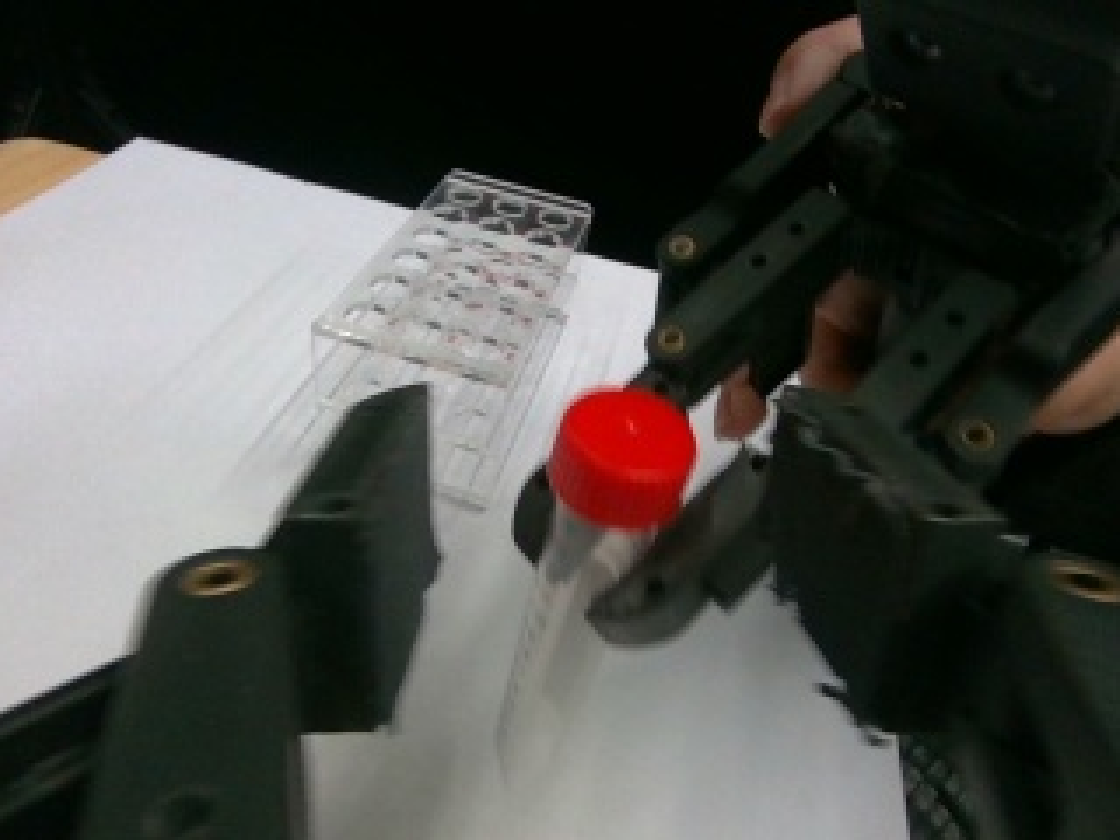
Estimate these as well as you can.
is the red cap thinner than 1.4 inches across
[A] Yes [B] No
[A]

